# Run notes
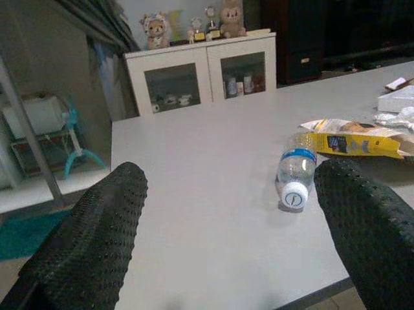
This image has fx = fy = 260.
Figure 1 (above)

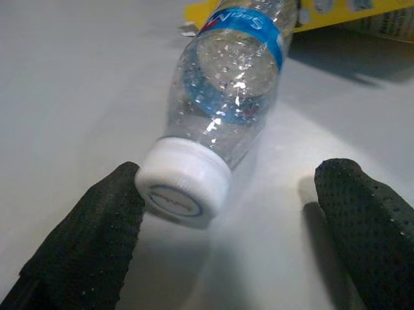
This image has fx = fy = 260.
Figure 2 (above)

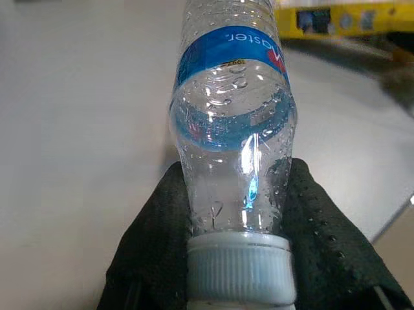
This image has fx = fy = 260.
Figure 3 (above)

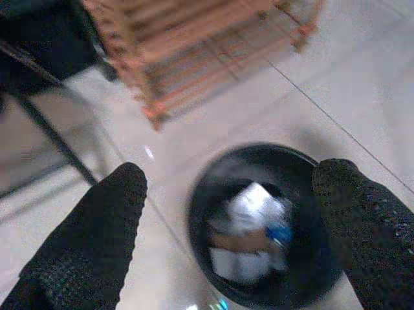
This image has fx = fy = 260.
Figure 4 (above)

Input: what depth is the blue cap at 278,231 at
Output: roughly 56.9 centimetres
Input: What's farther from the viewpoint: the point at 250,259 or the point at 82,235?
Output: the point at 250,259
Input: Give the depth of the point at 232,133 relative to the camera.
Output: roughly 73.0 centimetres
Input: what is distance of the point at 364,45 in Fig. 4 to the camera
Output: roughly 84.7 centimetres
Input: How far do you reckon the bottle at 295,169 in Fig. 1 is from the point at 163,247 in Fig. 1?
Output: roughly 19.0 centimetres
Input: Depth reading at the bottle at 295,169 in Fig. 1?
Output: roughly 34.3 centimetres
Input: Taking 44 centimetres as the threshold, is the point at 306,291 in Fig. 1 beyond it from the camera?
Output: no
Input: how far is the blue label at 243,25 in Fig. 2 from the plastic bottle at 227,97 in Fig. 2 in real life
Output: roughly 3.7 centimetres
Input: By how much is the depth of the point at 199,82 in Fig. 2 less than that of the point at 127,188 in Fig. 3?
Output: 4.8 centimetres
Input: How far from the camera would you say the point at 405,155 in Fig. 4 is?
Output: roughly 70.4 centimetres
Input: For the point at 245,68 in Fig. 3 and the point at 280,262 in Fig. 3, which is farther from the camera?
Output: the point at 245,68 in Fig. 3
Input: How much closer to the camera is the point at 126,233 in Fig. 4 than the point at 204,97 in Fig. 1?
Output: 114.2 centimetres
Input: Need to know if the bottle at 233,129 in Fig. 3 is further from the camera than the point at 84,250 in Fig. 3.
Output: no
